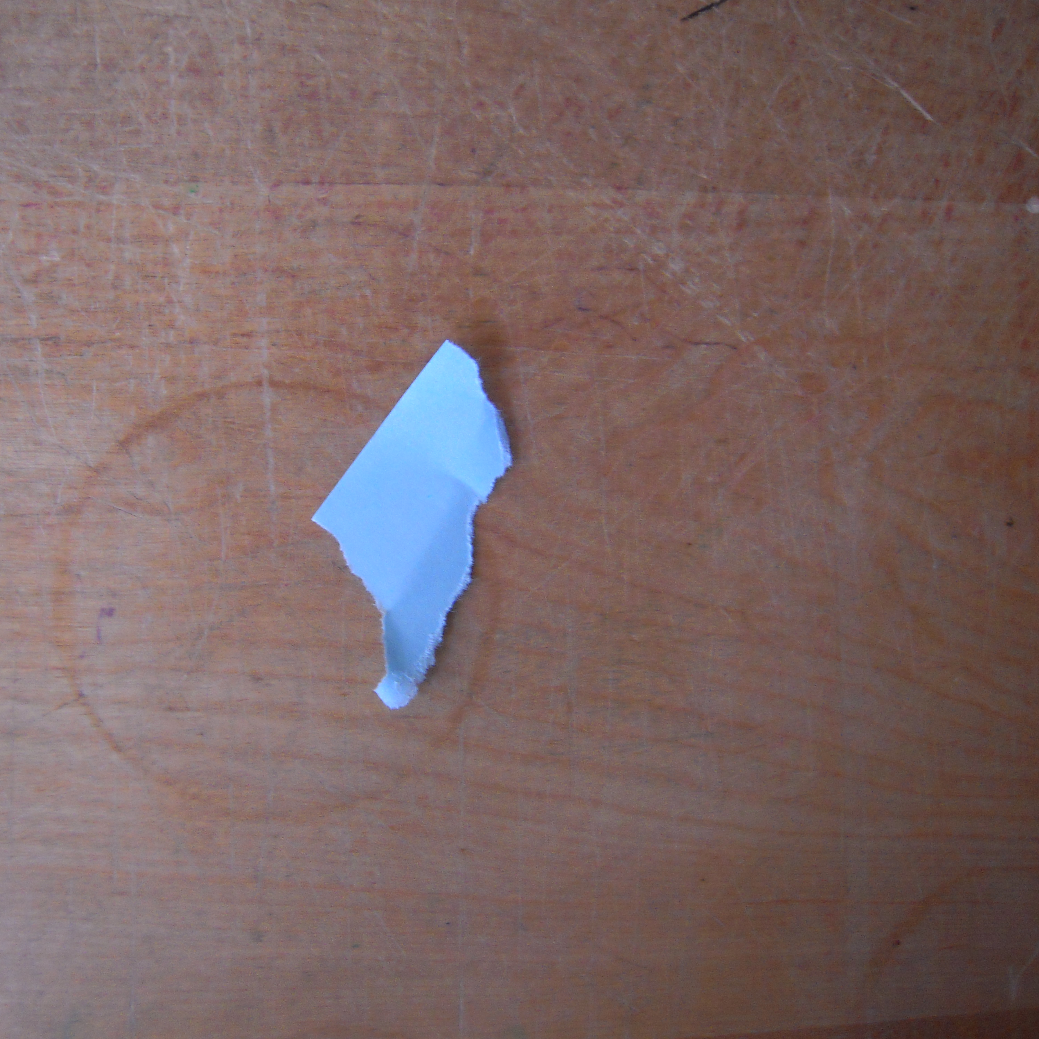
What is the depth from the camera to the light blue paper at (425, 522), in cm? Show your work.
Opposite edges: (448, 341), (388, 706)
Real size parallel to the image plane ≈ 6.9 cm
Size in the image = √((448 − 388)² + (706 − 341)²) = 370 px
Focal length ≈ 1120 px
Distance = focal length × real size / size in the image = 1120 × 6.9 / 370 = 20.9 cm
